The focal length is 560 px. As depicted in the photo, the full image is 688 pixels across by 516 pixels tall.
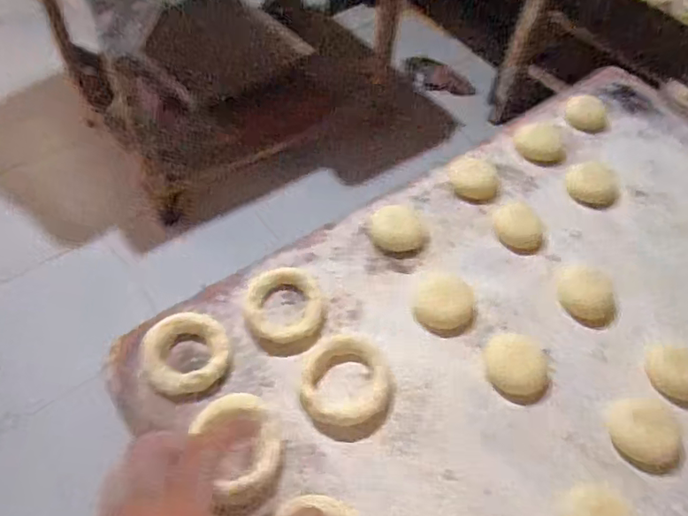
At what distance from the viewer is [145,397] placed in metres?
0.383

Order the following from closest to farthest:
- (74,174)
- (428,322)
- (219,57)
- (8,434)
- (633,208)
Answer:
(428,322) < (633,208) < (8,434) < (219,57) < (74,174)

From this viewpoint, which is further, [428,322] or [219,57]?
[219,57]

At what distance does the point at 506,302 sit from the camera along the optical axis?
441mm

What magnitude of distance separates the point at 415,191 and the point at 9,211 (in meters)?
1.651

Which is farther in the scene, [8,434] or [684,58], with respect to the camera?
[684,58]

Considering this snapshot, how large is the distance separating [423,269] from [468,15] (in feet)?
6.140

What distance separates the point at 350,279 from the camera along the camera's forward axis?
0.447 metres

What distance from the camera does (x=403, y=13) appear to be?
2.155m

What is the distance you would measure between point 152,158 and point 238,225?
1.005 ft

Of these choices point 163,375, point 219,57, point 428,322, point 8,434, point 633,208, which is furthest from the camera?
point 219,57

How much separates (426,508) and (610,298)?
22.1 centimetres

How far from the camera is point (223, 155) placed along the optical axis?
1.634 metres

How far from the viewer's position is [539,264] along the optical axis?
0.460m

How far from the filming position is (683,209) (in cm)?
51.3

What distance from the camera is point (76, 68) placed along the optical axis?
172.1 cm

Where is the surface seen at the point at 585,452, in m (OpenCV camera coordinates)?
(0.163, 0.131, 0.377)

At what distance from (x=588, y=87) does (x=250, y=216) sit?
1.210m

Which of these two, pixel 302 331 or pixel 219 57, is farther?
pixel 219 57

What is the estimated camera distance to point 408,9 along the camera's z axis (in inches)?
83.78

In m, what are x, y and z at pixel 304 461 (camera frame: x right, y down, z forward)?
(-0.026, 0.132, 0.363)

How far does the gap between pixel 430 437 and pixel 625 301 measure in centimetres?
19.7

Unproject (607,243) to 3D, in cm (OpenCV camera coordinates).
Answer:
(22.6, -1.3, 48.1)
